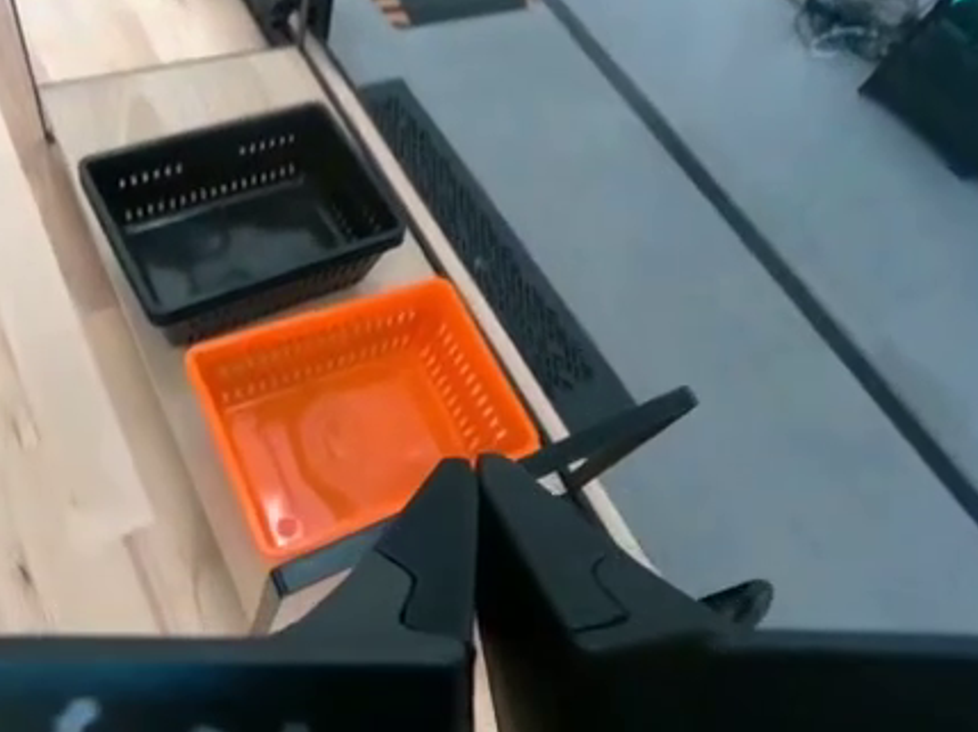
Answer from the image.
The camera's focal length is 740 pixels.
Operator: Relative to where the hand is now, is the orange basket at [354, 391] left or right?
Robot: left
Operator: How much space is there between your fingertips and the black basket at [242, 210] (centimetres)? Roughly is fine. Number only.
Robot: 40
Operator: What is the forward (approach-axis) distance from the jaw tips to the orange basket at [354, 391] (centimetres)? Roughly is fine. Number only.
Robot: 31
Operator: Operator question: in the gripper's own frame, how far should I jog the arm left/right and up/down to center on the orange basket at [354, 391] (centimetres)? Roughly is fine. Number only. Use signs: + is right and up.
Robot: -4, -11
